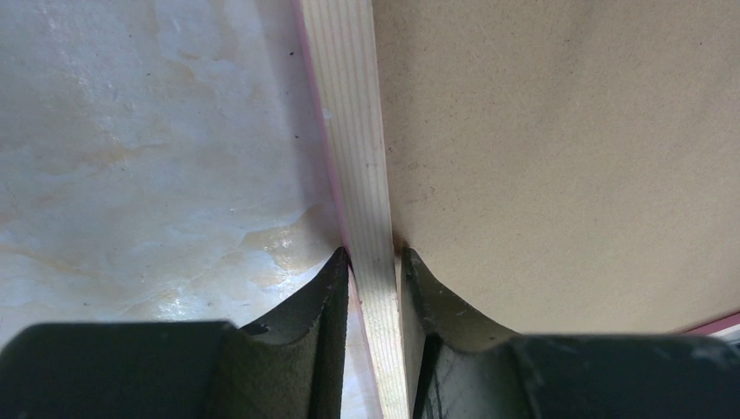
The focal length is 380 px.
Tell me the distance from the viewpoint to point <115, 319>.
13.9 centimetres
Tell me the distance from the viewpoint to point <555, 103>.
13.7 centimetres
Tell me the distance from the viewpoint to point <390, 248>.
14.6 centimetres
Tell me the distance from the viewpoint to point <266, 73>.
10.1 centimetres
